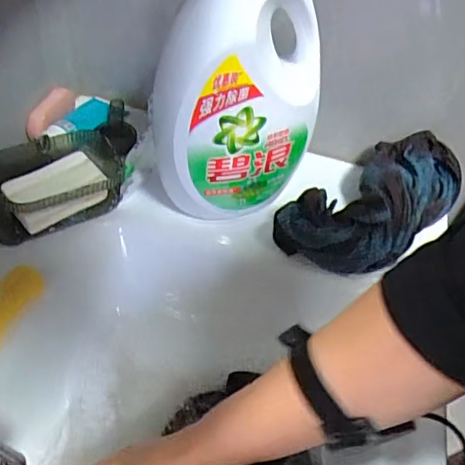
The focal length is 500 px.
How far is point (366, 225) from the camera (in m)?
0.52
